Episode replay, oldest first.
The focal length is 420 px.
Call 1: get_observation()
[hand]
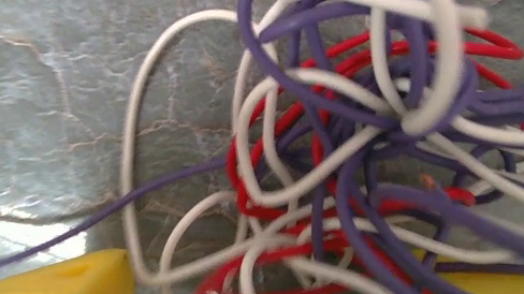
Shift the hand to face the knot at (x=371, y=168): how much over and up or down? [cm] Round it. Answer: right 2 centimeters, up 3 centimeters
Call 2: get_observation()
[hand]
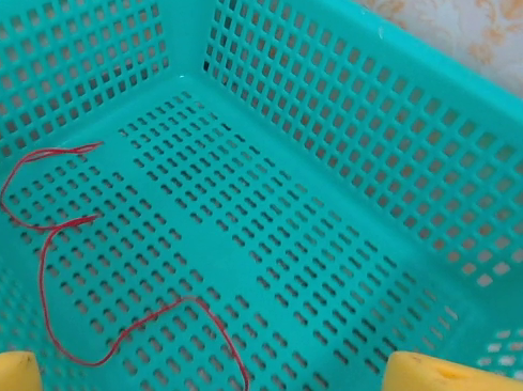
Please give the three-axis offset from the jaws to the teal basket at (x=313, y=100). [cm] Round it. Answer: right 7 centimeters, up 2 centimeters, forward 21 centimeters
